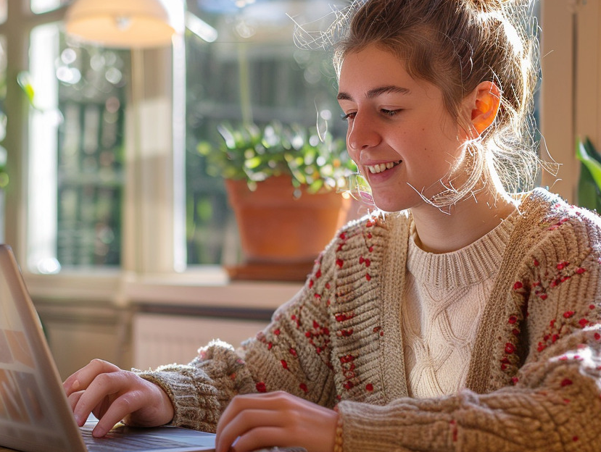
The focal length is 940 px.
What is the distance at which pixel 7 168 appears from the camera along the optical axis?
11.0ft

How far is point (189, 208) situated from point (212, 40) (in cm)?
52

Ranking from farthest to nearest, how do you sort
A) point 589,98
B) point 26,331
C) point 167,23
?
point 167,23 > point 589,98 > point 26,331

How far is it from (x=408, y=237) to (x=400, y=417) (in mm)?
528

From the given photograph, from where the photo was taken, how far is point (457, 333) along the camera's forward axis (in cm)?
129

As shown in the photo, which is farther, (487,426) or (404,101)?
(404,101)

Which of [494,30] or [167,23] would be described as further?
[167,23]

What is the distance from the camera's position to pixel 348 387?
1.37 metres

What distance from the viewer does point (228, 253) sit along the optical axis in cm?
284

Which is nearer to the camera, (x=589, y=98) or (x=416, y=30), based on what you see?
(x=416, y=30)

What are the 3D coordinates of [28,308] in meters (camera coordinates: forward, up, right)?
(0.82, -0.07, -0.24)

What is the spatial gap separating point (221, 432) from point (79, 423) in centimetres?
26

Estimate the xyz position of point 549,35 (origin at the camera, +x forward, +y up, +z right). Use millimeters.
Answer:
(1939, 387, 506)

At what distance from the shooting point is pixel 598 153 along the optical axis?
1.78 m

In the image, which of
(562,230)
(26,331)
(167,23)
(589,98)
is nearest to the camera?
(26,331)

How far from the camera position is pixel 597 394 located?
90 cm

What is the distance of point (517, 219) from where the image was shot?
4.15 feet

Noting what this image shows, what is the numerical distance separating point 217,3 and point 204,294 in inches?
36.0

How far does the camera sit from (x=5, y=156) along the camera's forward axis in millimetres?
3402

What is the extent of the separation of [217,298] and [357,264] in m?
1.08

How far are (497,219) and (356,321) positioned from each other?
9.8 inches

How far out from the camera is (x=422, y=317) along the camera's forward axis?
134 centimetres

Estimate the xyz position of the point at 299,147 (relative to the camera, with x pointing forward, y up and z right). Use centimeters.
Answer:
(229, 19, 0)
